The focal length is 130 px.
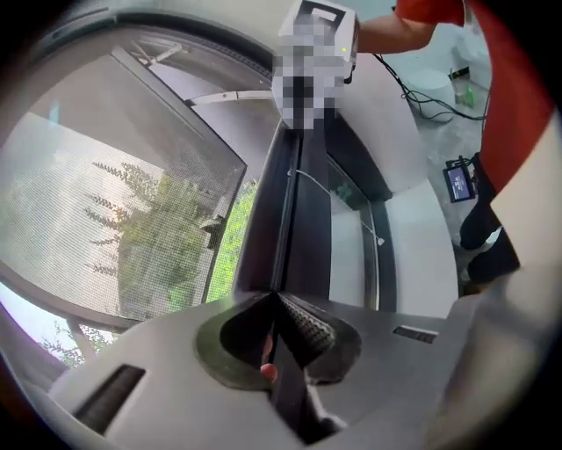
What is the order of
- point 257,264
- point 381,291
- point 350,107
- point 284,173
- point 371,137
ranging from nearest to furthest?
point 257,264
point 284,173
point 350,107
point 371,137
point 381,291

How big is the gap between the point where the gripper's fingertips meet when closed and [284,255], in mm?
27

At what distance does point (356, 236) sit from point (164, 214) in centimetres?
82.1

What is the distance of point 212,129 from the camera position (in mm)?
414

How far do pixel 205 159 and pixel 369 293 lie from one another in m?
0.887

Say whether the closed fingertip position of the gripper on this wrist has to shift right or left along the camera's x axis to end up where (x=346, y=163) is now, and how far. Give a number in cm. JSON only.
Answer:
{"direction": "right", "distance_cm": 27.8}

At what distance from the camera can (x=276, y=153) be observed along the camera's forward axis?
0.502 feet

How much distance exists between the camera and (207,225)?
42.3cm

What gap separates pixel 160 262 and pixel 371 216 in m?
0.915

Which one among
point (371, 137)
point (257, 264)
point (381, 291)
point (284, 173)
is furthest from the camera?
point (381, 291)

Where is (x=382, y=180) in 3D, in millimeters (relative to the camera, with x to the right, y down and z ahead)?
(499, -209, 542)

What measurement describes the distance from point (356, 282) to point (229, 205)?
0.647 m

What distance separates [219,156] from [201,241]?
0.336m

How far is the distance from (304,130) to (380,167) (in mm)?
508

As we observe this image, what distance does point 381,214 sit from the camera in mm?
606

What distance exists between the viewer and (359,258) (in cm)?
59.5

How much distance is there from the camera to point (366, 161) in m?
0.480

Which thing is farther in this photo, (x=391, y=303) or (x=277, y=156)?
(x=391, y=303)

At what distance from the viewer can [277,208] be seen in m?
0.135

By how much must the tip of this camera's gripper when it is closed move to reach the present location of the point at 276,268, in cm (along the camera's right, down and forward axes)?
(-1.2, -1.2, 0.9)

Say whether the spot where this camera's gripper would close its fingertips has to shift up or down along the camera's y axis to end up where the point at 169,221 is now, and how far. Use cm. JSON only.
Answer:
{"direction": "up", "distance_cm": 6.0}

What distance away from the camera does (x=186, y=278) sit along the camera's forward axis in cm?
34.4

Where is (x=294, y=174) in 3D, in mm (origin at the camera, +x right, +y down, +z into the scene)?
(18, -59, 156)

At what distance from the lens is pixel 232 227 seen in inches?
18.44

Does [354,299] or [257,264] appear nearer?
[257,264]

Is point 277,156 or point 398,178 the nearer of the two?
point 277,156

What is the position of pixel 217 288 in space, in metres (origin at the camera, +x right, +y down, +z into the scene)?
(-0.203, 0.211, 0.383)
